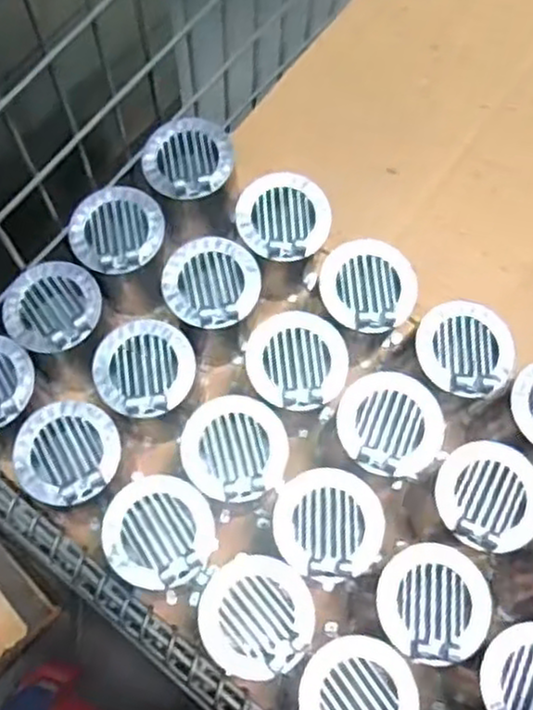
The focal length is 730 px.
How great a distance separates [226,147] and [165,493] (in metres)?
0.326

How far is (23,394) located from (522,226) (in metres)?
0.552

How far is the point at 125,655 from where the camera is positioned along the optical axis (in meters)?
1.013

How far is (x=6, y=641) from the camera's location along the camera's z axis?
35.68 inches

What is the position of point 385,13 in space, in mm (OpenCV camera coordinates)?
(141, -408, 868)

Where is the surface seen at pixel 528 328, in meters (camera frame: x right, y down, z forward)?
(0.275, -0.028, 0.776)

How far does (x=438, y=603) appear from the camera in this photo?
575 mm

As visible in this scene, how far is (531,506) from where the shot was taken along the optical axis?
23.71 inches

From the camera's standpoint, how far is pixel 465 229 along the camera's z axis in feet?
2.627

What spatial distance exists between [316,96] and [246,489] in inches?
19.03

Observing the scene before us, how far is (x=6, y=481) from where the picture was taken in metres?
0.619

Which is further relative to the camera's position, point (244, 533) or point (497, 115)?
point (497, 115)

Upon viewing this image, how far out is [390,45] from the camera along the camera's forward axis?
0.861 meters

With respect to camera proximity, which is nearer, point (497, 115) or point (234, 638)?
point (234, 638)

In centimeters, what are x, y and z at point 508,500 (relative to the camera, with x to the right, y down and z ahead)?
(19.7, 11.8, 60.5)

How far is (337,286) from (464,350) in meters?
0.123

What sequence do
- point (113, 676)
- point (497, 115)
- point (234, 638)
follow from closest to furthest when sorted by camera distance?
1. point (234, 638)
2. point (497, 115)
3. point (113, 676)

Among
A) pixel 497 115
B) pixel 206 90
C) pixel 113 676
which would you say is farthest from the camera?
pixel 113 676

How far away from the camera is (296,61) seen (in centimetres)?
85.3

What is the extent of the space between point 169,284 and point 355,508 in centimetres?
24.9

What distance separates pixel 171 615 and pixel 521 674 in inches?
11.45

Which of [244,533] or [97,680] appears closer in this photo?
[244,533]

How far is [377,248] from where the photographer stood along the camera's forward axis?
0.665 m
